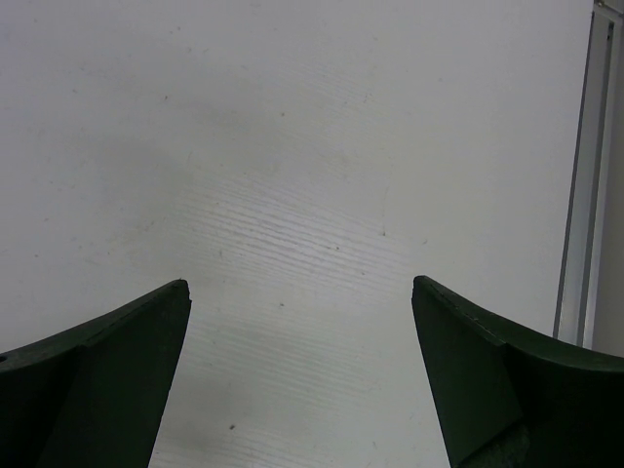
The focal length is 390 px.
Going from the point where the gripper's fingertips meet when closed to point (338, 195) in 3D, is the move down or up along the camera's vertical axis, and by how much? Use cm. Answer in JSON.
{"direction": "up", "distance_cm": 5.2}

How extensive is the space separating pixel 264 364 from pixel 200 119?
0.183 metres

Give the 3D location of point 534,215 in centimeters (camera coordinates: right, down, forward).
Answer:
(20.3, -1.9, 35.2)

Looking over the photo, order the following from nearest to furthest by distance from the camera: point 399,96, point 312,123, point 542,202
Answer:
point 312,123 → point 399,96 → point 542,202

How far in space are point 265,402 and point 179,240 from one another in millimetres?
126

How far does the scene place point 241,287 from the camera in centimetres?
27.2

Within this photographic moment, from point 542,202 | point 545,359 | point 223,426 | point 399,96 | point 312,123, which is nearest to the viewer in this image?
point 545,359

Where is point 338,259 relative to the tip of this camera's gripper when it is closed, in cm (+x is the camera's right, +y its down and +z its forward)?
(2.4, -0.2, 14.5)

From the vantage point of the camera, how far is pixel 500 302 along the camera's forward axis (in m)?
0.326

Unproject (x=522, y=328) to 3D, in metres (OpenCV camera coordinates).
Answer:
(0.051, 0.022, 0.093)

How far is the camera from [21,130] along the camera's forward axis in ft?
0.827

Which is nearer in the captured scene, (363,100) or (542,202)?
(363,100)

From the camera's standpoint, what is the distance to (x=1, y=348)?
9.01 inches

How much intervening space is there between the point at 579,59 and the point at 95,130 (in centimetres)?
47.0

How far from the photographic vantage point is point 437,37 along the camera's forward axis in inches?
14.09

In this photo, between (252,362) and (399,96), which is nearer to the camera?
(252,362)

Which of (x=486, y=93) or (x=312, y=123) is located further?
(x=486, y=93)

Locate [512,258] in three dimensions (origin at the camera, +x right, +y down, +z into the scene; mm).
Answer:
(175, 19, 337)

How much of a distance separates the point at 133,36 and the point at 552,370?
12.89 inches

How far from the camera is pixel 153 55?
284mm

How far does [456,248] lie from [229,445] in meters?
0.229

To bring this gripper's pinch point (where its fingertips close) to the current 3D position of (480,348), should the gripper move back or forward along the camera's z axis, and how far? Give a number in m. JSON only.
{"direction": "back", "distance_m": 0.061}

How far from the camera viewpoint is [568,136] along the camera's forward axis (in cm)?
38.1

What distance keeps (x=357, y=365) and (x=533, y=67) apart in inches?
13.46

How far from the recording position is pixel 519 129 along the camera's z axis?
1.198 ft

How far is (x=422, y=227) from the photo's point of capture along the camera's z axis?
318 mm

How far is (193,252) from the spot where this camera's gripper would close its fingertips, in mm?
142
